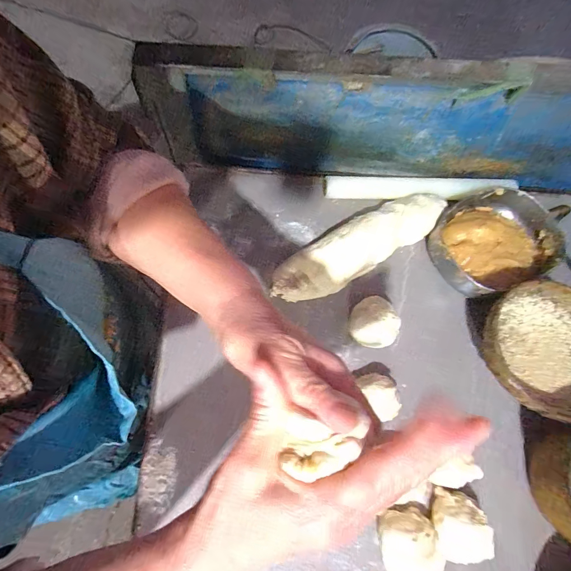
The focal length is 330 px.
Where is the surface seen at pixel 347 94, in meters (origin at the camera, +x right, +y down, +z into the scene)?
(0.072, -0.221, 0.378)

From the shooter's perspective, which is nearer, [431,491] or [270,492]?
[270,492]

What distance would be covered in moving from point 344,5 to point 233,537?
0.361 meters

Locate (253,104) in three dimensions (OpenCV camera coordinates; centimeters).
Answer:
(-3.8, -22.0, 39.7)

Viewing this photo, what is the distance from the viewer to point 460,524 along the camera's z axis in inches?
12.68

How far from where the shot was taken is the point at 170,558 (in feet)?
0.570

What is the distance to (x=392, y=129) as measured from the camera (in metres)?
0.432

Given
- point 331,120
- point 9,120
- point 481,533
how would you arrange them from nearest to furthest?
1. point 9,120
2. point 481,533
3. point 331,120

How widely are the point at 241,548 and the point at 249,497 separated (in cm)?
2.6

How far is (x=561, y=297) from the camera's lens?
1.309 ft

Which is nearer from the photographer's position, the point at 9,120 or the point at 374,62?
the point at 9,120

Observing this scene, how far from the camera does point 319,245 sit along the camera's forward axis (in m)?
0.416

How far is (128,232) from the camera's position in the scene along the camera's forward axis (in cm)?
25.0

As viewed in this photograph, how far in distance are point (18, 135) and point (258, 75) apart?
264 millimetres

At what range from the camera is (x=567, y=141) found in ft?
1.462

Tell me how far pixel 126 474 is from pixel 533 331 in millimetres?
600

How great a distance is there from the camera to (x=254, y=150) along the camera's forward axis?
0.477m

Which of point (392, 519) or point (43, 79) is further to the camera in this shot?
point (392, 519)

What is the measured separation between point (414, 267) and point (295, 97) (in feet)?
0.892

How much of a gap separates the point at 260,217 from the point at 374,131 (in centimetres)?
19.0

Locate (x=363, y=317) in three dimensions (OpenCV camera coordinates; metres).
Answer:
(0.090, 0.038, 0.381)

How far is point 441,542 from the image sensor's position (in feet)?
1.055

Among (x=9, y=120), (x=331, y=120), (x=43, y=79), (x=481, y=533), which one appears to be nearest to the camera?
(x=9, y=120)
